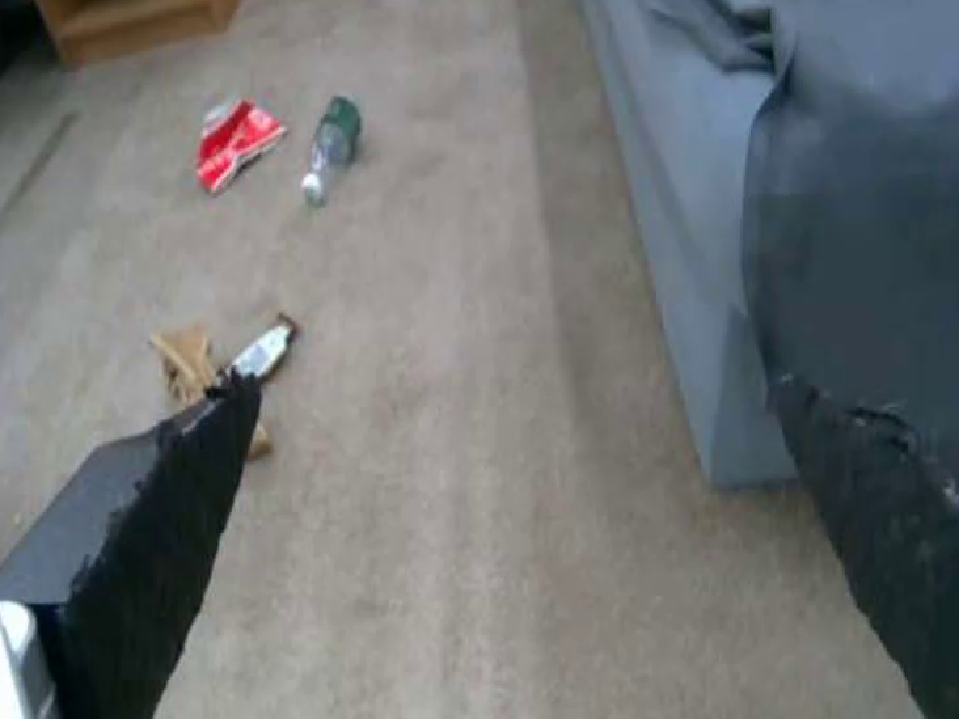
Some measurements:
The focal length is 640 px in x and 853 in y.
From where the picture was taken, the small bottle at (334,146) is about 996 mm away.
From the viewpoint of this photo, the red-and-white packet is 1112 mm away.
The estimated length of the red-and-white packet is 148 mm.
